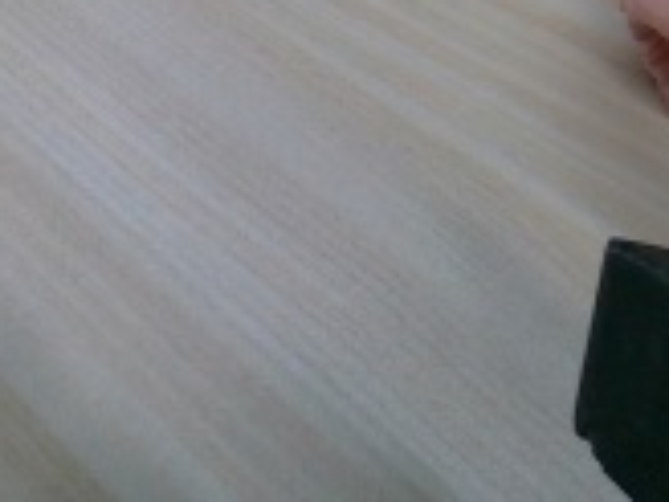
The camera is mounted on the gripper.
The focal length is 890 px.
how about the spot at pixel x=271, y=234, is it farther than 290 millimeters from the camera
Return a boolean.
False
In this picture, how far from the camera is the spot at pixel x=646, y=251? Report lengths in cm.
9.6 centimeters.
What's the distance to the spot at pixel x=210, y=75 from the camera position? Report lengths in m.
0.159 meters.
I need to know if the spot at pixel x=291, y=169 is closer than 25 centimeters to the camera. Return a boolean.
True
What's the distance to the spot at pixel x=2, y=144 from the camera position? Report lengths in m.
0.147 meters.
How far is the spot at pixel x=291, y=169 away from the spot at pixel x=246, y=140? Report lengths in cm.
0.9 centimeters.
